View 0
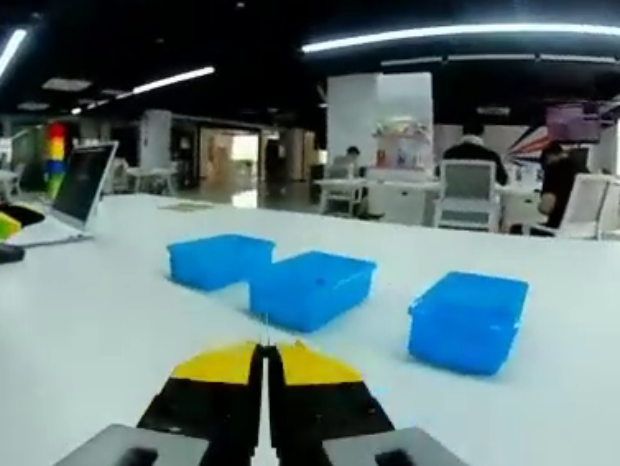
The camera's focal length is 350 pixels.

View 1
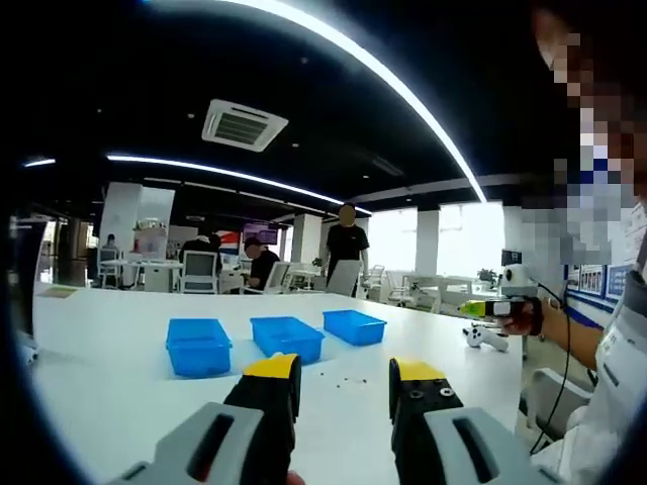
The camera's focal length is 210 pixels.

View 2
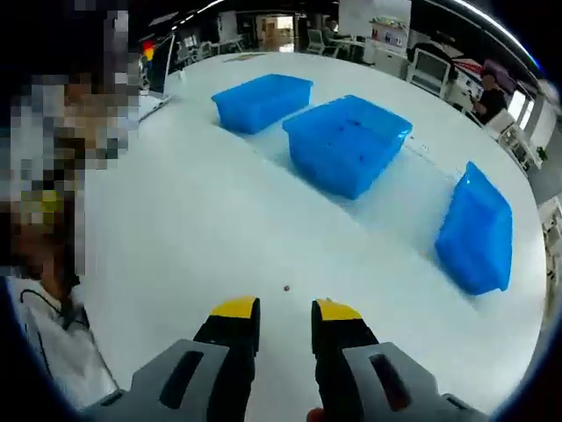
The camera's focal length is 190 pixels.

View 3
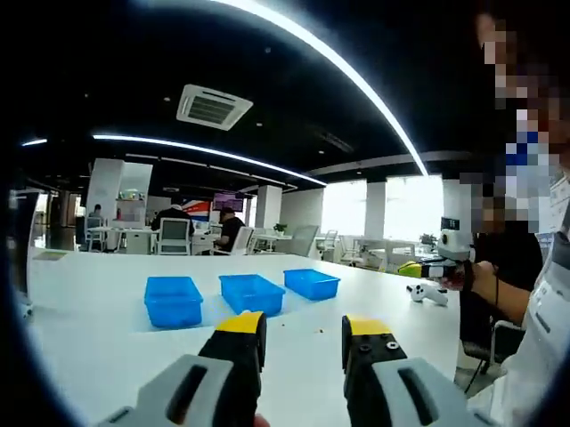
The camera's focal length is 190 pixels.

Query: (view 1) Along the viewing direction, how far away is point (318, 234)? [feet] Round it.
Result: 18
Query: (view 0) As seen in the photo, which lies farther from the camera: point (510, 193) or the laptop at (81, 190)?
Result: point (510, 193)
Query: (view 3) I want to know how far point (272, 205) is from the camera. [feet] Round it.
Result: 17
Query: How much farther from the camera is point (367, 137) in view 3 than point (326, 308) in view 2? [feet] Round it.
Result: 9
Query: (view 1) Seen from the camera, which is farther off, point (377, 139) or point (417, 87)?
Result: point (377, 139)
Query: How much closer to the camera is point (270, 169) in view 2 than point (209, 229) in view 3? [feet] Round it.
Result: 9
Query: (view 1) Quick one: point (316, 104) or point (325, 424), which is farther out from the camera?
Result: point (316, 104)
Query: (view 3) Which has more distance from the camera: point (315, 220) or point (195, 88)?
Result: point (315, 220)
